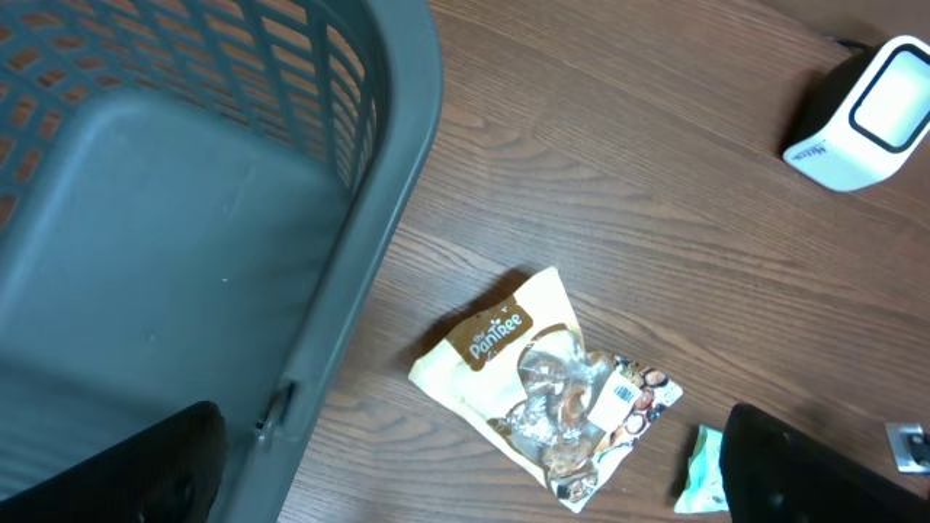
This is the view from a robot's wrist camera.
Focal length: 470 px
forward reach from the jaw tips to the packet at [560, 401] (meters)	0.249
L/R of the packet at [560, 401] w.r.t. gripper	right
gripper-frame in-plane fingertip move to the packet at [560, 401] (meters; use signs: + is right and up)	0.082, -0.220
